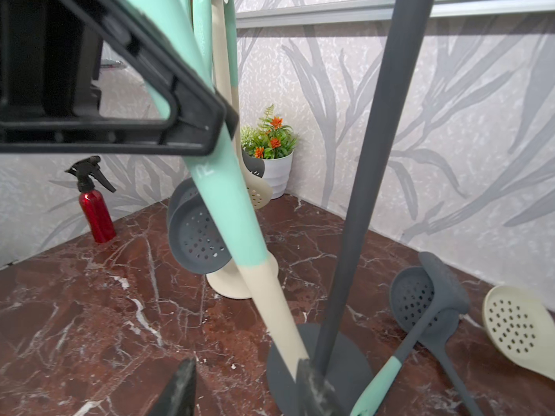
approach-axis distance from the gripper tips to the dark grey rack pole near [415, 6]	11 centimetres
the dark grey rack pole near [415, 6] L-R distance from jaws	right by 9 centimetres
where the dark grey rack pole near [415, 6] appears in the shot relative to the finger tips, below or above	above
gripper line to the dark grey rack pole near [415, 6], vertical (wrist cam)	up by 12 centimetres
